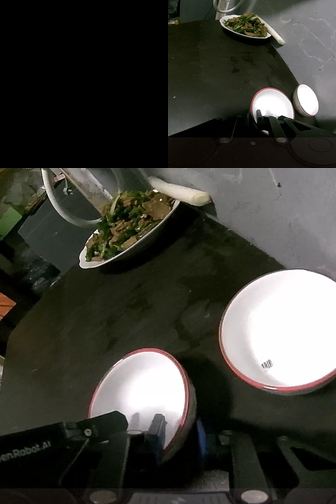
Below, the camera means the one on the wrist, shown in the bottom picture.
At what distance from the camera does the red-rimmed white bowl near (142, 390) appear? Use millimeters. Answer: 185 millimeters
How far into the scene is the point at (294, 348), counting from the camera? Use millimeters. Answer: 142 millimeters
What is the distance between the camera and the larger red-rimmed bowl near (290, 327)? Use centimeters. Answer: 15.3 centimeters
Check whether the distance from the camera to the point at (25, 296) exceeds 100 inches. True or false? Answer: false
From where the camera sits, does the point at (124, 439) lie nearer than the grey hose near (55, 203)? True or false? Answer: true
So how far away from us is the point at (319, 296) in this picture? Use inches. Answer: 5.6 inches
